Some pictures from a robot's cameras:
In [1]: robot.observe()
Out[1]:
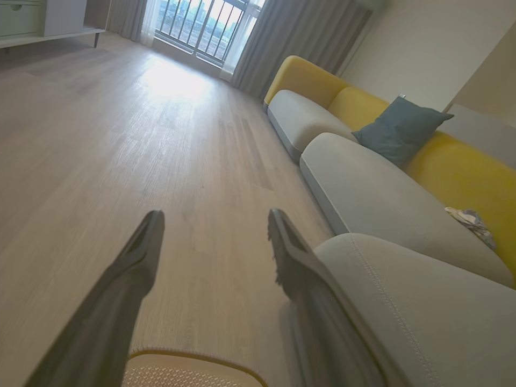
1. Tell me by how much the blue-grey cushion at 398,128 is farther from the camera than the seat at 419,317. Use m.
1.23m
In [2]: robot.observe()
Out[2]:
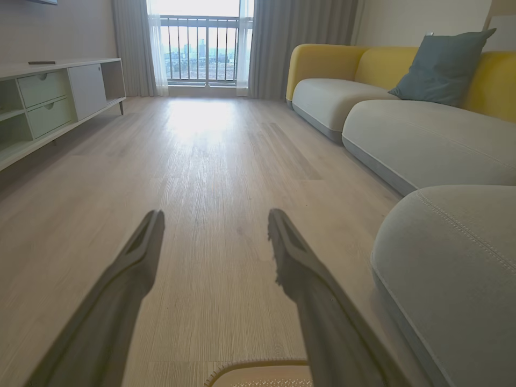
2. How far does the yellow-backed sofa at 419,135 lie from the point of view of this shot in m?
1.12m
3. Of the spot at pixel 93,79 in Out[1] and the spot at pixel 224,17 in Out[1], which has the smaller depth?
the spot at pixel 93,79 in Out[1]
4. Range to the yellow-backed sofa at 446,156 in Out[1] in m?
1.56m
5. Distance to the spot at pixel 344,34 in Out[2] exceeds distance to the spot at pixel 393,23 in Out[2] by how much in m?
0.72m
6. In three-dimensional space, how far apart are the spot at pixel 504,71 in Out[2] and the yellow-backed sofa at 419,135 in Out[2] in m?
0.66m
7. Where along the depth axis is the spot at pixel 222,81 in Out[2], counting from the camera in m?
3.44m
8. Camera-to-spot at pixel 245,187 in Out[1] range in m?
1.31m
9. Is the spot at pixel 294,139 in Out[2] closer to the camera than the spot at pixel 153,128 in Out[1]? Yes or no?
no
